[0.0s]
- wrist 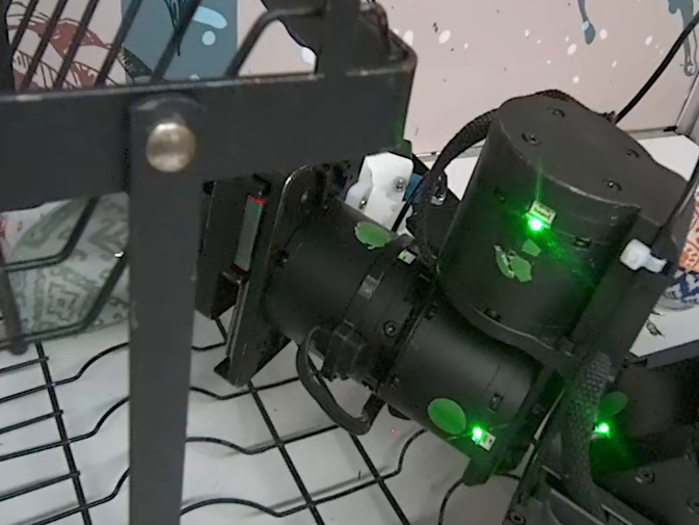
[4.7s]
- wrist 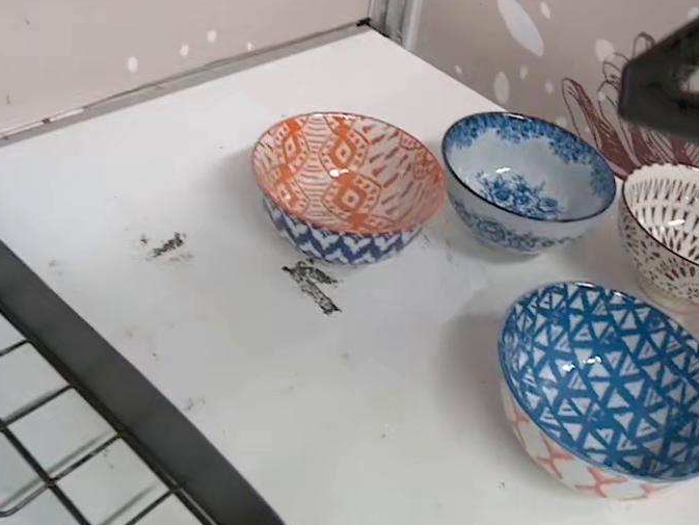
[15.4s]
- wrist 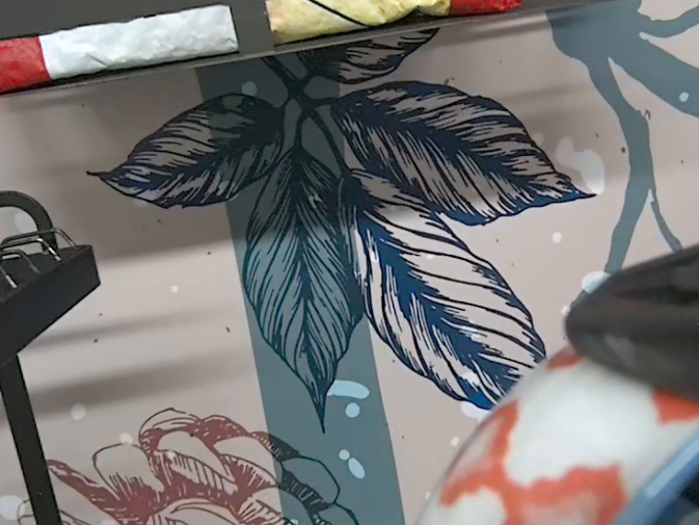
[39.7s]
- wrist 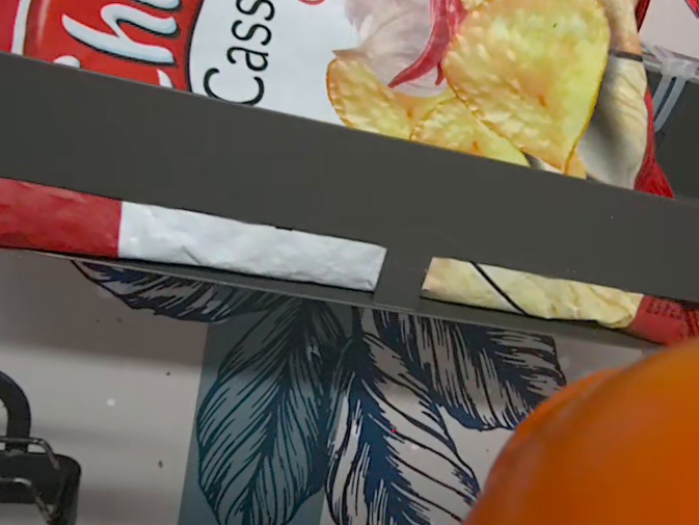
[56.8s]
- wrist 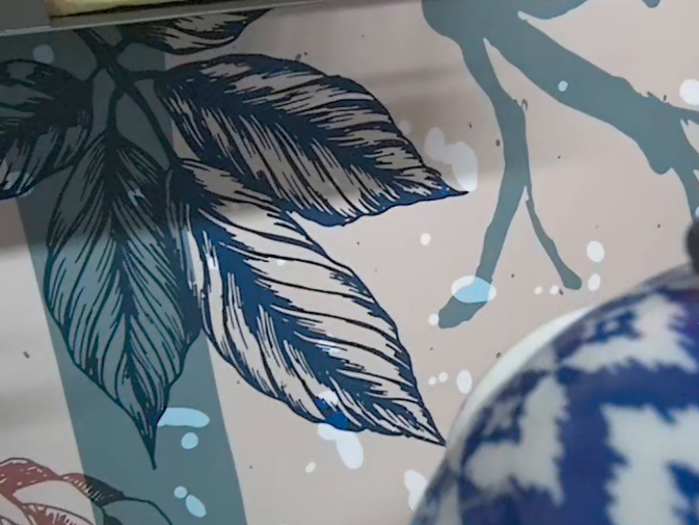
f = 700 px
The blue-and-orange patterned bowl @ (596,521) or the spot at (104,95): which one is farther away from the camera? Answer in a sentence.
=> Of the blue-and-orange patterned bowl @ (596,521) and the spot at (104,95), the one with the larger depth is the spot at (104,95).
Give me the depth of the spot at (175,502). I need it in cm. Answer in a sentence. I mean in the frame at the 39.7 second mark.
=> The image puts the spot at (175,502) at a depth of 42.1cm.
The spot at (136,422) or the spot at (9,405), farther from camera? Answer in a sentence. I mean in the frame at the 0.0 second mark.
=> In terms of distance to the camera, between the spot at (136,422) and the spot at (9,405) the larger belongs to the spot at (9,405).
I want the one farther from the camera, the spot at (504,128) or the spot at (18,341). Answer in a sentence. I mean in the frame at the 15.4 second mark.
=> In terms of distance to the camera, between the spot at (504,128) and the spot at (18,341) the larger belongs to the spot at (504,128).
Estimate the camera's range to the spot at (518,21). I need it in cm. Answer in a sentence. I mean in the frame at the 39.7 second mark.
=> The range from the camera to the spot at (518,21) is 25.4cm.
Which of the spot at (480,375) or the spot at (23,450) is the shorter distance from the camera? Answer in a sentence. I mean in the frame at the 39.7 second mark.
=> Looking at the spot at (480,375) and the spot at (23,450), what sits nearer the lens is the spot at (23,450).
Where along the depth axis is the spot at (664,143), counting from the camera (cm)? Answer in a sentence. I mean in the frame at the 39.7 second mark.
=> The distance between the lens and the spot at (664,143) is 34.2cm.
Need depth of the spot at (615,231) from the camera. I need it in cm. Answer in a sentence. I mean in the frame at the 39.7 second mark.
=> From where the picture was taken, the spot at (615,231) is about 22.4cm away.
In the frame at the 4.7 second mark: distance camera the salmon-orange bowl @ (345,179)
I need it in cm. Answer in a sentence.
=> The camera is separated from the salmon-orange bowl @ (345,179) by 47.9cm.
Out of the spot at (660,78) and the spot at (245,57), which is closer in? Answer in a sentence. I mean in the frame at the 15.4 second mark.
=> In the comparison between the spot at (660,78) and the spot at (245,57), the closer to the camera is the spot at (245,57).
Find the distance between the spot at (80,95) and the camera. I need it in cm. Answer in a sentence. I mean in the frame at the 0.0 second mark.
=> The camera sees the spot at (80,95) at a depth of 10.5cm.
